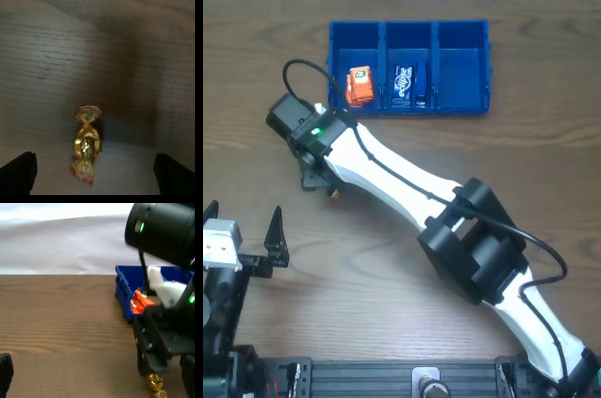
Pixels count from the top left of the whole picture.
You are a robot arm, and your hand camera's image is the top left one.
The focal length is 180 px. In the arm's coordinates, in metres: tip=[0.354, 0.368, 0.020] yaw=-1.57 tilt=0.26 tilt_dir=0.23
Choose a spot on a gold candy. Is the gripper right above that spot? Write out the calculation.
Gold candy: at (86, 147)
Going straight down, the gripper lands at: (99, 139)
Gap right in the picture ≈ -0.009 m
Gap up in the picture ≈ -0.005 m
Picture right, in the arm's axes = (cos(yaw), sin(yaw)) = (cos(-1.57), sin(-1.57)) = (0.001, -1.000)
Picture up, in the arm's axes = (-sin(yaw), cos(yaw)) = (1.000, 0.001)
Move = gap right × picture right + gap up × picture up = -0.009 × (0.001, -1.000) + (-0.005) × (1.000, 0.001) = (-0.005, 0.009) m
Target = tip + move = (0.354, 0.368) + (-0.005, 0.009) = (0.349, 0.377) m
Length of the move = √((-0.005)² + 0.009²) = 0.010 m
Lined up (within 0.02 m)? 0.010 < 0.02, so yes
